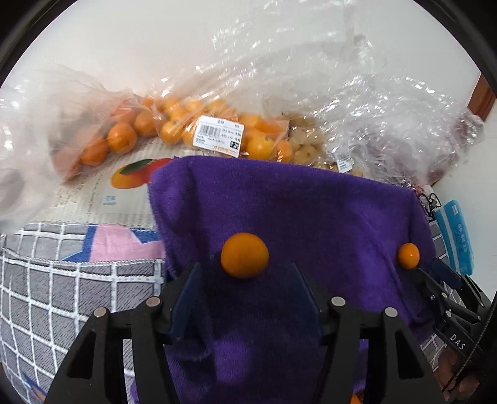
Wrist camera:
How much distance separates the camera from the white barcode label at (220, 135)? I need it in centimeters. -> Roughly 19.2 centimeters.
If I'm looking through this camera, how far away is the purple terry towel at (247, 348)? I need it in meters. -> Roughly 0.118 meters.
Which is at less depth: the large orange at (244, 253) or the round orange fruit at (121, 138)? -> The large orange.
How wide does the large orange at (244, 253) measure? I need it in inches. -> Roughly 1.4 inches.
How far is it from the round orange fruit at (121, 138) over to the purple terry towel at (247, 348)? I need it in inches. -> Roughly 9.8 inches.
